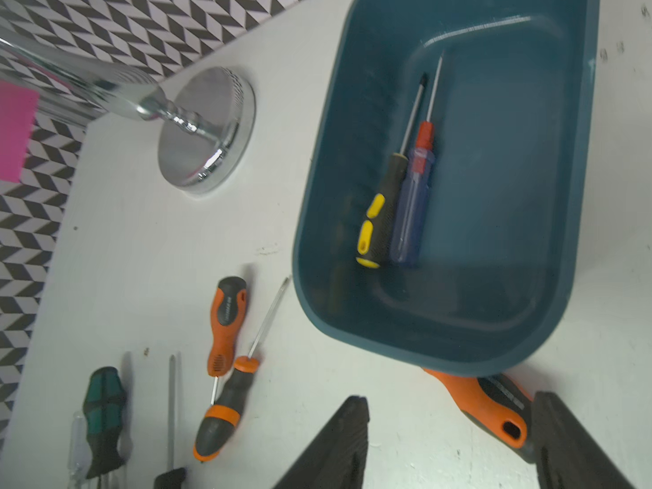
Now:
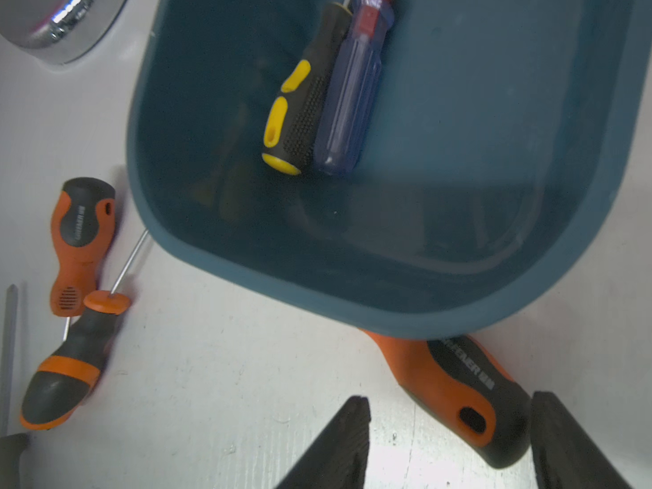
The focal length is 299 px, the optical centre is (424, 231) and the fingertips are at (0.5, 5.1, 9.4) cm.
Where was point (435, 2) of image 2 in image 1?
[462, 144]
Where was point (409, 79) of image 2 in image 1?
[448, 196]
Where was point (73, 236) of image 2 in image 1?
[224, 318]
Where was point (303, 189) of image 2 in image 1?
[381, 276]
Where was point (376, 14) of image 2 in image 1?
[424, 160]
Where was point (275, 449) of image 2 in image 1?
[372, 468]
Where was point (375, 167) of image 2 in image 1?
[429, 258]
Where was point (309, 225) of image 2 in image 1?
[386, 301]
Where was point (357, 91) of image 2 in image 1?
[414, 210]
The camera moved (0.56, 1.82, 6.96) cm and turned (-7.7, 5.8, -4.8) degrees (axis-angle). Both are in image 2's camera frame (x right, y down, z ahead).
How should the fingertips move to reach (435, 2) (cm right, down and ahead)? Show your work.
Match in image 1: (462, 144)
Lens distortion: small
With the camera's turn undone = (462, 144) rotated by (7.7, -5.8, 4.8) degrees = (442, 102)
Disparity in y = 102 - 2 = 100 px
Pixels from centre = 102 - 231 = -129 px
Depth = (focal length × move down - pixels from centre × move ahead) / disparity = (299 × 1.82 - (-129) × 6.96) / 100 = (544.18 - (-897.84)) / 100 = 1442.02 / 100 = 14.4 cm
Right of the camera ≈ 0.5 cm
Down from the camera ≈ -10.3 cm
From the fingertips = (right, down, depth) - fingertips = (0.5, -10.3, 14.4) - (0.5, 5.1, 9.4) = (0.0, -15.4, 5.0) cm
Between the fingers? no
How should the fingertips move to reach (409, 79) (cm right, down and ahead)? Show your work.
Match in image 1: (448, 196)
Lens distortion: small
With the camera's turn undone = (448, 196) rotated by (7.7, -5.8, 4.8) degrees = (423, 155)
Disparity in y = 155 - 79 = 76 px
Pixels from centre = 155 - 231 = -76 px
Depth = (focal length × move down - pixels from centre × move ahead) / disparity = (299 × 1.82 - (-76) × 6.96) / 76 = (544.18 - (-528.96)) / 76 = 1073.14 / 76 = 14.1 cm
Right of the camera ≈ -0.7 cm
Down from the camera ≈ -6.7 cm
From the fingertips = (right, down, depth) - fingertips = (-0.7, -6.7, 14.1) - (0.5, 5.1, 9.4) = (-1.2, -11.8, 4.7) cm
Between the fingers? no
